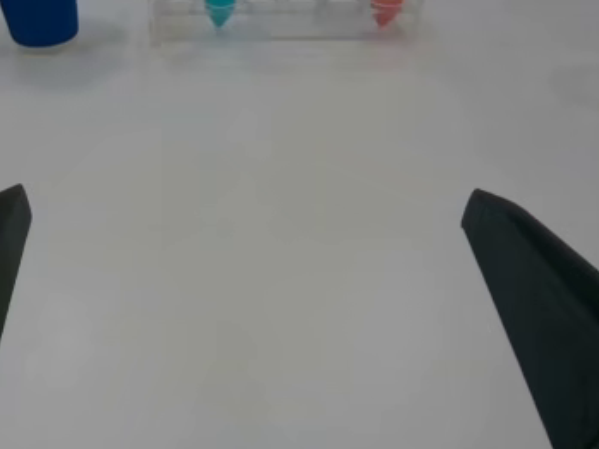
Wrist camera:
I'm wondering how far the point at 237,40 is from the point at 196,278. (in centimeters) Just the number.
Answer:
28.4
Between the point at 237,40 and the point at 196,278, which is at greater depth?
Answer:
point at 237,40
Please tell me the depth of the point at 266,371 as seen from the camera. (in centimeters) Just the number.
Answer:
25.7
